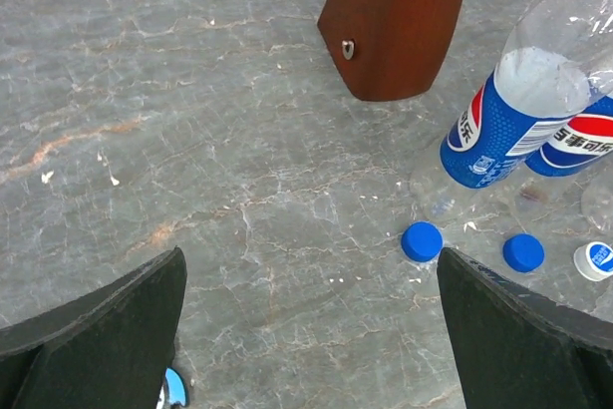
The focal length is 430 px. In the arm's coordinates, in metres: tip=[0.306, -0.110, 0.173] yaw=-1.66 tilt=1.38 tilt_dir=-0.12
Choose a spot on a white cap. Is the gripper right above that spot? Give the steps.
White cap: at (597, 260)
Where the gripper would land: (275, 347)
Gap right in the image: about 0.258 m
Gap up in the image: about 0.069 m
Image right, in the arm's axes = (cos(yaw), sin(yaw)) = (cos(-1.66), sin(-1.66)) = (-0.089, -0.996)
Image up, in the arm's axes = (-sin(yaw), cos(yaw)) = (0.996, -0.089)
Move = gap right * image right + gap up * image up = 0.258 * (-0.089, -0.996) + 0.069 * (0.996, -0.089) = (0.046, -0.263) m
New position = tip + move = (0.306, -0.110) + (0.046, -0.263) = (0.352, -0.373) m
Length of the move = sqrt(0.046^2 + (-0.263)^2) = 0.267 m
Lined up (within 0.02 m)? 0.267 >= 0.02, so no
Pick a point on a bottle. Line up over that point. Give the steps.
Bottle: at (588, 30)
Where the gripper would land: (275, 347)
Gap right in the image: about 0.119 m
Gap up in the image: about 0.102 m
Image right, in the arm's axes = (cos(yaw), sin(yaw)) = (cos(-1.66), sin(-1.66)) = (-0.089, -0.996)
Image up, in the arm's axes = (-sin(yaw), cos(yaw)) = (0.996, -0.089)
Move = gap right * image right + gap up * image up = 0.119 * (-0.089, -0.996) + 0.102 * (0.996, -0.089) = (0.091, -0.128) m
New position = tip + move = (0.306, -0.110) + (0.091, -0.128) = (0.397, -0.238) m
Length of the move = sqrt(0.091^2 + (-0.128)^2) = 0.157 m
Already lined up (within 0.02 m)? 0.157 >= 0.02, so no
